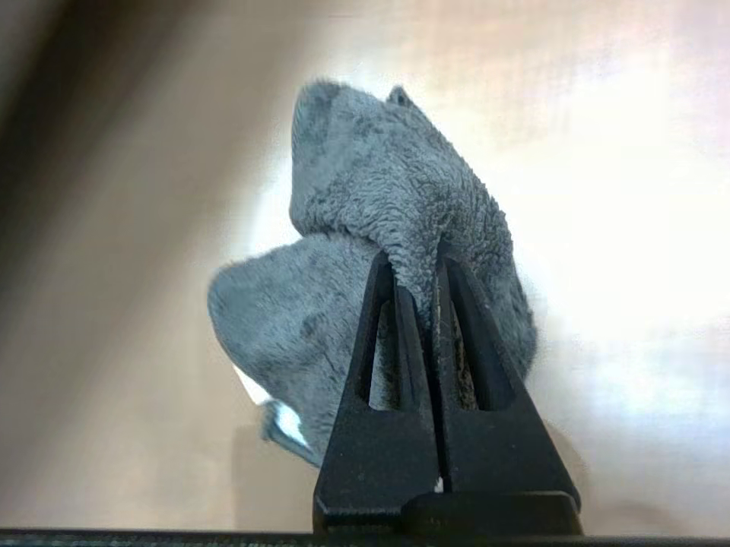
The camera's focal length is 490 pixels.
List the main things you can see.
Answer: A grey cloth, a black gripper, a pale surface
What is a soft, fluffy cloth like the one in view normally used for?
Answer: It is normally used for wiping, drying or dusting surfaces.
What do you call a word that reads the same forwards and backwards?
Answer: A word that reads the same both ways is called a palindrome.
Tell me how far it is between the cloth at (x=378, y=190) and the surface at (x=728, y=424). (Unit: millimeters) Digits only.
Answer: 138
Need the closer of the surface at (x=160, y=188) and the surface at (x=578, y=120) to the camera.
Answer: surface at (x=578, y=120)
The surface at (x=214, y=147) closer than the surface at (x=728, y=424)?
Answer: No
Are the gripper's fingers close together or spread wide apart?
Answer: The gripper's fingers are close together.
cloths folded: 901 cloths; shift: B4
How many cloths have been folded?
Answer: 901 cloths
Could you estimate how far the cloth at (x=378, y=190) is from the camera? (Unit: millimeters) Digits only.
Answer: 140
